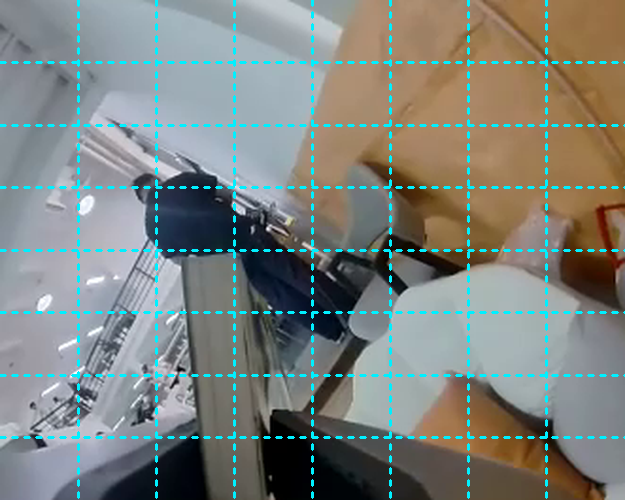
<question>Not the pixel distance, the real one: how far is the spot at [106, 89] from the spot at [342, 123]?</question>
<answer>2.10m</answer>
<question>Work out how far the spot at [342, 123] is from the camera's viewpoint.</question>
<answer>0.92m</answer>
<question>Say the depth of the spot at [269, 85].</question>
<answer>0.98m</answer>
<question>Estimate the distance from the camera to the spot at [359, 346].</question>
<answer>1.72m</answer>
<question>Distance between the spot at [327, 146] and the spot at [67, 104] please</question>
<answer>2.08m</answer>
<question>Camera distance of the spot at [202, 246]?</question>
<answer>1.54m</answer>
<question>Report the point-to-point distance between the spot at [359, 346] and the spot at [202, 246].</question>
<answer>1.12m</answer>
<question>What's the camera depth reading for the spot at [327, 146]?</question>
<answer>1.12m</answer>
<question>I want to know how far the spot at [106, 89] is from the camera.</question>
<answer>1.77m</answer>
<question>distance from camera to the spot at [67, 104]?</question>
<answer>1.57m</answer>
